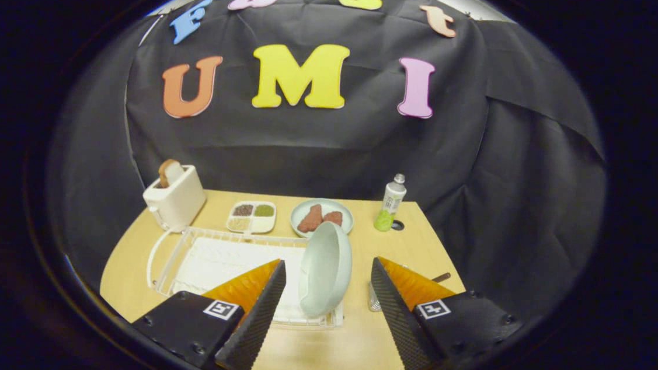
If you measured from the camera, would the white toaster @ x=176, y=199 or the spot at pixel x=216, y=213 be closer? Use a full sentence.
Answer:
Of the white toaster @ x=176, y=199 and the spot at pixel x=216, y=213, the one in front from the camera's view is the white toaster @ x=176, y=199.
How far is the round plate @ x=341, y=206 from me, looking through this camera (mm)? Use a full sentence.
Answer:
Measured from the camera, the round plate @ x=341, y=206 is 637mm away.
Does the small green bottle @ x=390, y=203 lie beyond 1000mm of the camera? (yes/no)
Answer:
No.
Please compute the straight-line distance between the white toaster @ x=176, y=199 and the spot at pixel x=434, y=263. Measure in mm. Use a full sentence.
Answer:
The 3D distance between the white toaster @ x=176, y=199 and the spot at pixel x=434, y=263 comes to 780mm.
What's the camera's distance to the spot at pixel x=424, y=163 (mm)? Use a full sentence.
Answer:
The depth of the spot at pixel x=424, y=163 is 748mm.
